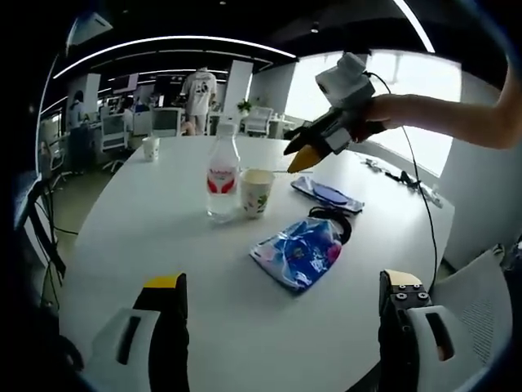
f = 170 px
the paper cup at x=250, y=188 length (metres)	0.097
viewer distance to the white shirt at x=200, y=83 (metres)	1.867
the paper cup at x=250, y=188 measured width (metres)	0.053
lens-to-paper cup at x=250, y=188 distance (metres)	0.301
